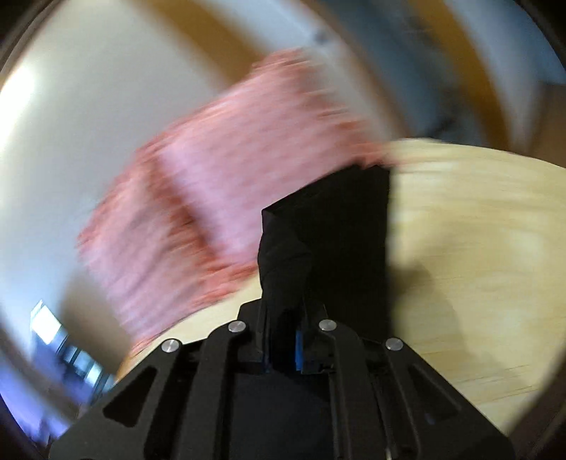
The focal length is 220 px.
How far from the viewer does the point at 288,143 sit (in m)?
0.39

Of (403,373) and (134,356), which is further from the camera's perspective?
(134,356)

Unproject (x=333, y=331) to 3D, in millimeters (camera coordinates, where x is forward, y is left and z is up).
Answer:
(75, -19, -38)

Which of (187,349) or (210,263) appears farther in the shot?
(210,263)

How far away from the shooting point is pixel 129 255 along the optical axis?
1.655ft

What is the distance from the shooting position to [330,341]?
7.2 cm

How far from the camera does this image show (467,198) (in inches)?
7.73

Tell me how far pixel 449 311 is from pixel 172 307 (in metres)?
0.59

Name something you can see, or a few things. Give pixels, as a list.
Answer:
- yellow bedspread (477, 247)

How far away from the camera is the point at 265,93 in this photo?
0.39 meters

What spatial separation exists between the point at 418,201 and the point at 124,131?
0.76m

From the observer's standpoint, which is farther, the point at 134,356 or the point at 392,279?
the point at 134,356

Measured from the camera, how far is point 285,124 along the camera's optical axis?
1.269 feet

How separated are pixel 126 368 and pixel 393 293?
83.7cm

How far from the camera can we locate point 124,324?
703 mm

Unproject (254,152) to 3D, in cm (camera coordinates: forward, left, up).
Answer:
(40.1, 5.6, 15.3)

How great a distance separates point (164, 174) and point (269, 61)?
1.318 feet

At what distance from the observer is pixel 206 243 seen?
0.53 m
